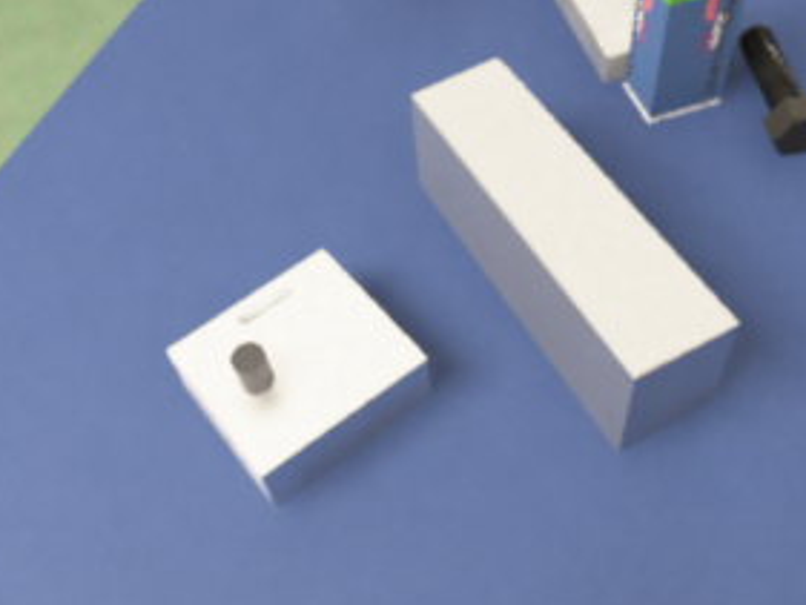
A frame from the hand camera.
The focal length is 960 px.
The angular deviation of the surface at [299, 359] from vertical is 90°.
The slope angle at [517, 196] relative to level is 1°.
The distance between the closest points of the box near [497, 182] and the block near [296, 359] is 5 cm.
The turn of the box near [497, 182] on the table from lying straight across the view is 62°.
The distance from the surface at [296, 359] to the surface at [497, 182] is 10 cm.
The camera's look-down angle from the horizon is 56°.
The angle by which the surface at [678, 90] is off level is 90°.
